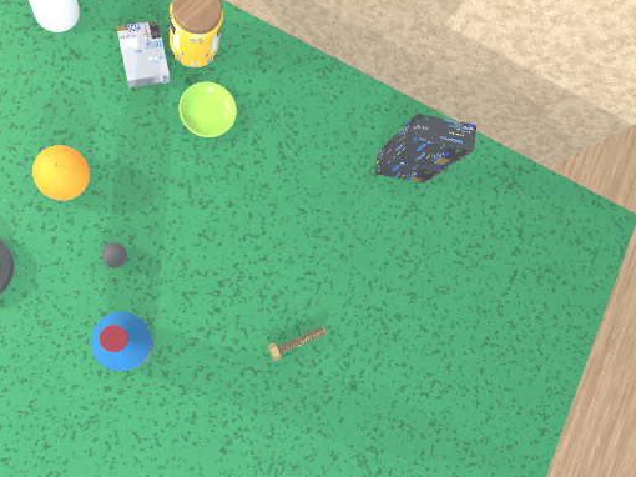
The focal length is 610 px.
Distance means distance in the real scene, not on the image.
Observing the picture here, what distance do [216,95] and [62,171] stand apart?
29.2 centimetres

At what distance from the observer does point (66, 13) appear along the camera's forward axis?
0.966m

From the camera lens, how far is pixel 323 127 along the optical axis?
1.084 m

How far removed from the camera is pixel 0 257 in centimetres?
89.1

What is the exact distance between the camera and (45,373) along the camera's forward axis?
2.943 feet

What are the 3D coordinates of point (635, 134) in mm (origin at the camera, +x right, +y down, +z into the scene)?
(1060, -344, 2224)

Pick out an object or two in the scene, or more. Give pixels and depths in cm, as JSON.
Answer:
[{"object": "box", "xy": [144, 54], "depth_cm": 100.2}, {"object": "bottle", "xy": [119, 341], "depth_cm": 65.1}]

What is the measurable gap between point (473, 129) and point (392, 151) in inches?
5.14

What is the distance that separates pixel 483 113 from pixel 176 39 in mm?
863

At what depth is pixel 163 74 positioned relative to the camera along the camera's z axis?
3.293 ft

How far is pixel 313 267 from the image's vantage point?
3.389 feet

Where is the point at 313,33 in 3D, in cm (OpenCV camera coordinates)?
(-1.5, -49.4, 154.0)

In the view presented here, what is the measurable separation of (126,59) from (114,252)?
0.319m

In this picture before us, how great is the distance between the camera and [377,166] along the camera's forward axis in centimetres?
108.4

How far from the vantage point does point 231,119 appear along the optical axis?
1.032m
